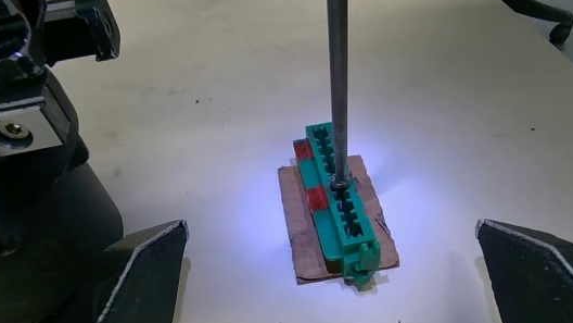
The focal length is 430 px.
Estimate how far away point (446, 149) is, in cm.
13.0
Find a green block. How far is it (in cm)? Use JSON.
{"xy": [349, 244], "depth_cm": 10.1}
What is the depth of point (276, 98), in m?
0.15
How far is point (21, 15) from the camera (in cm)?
7.0
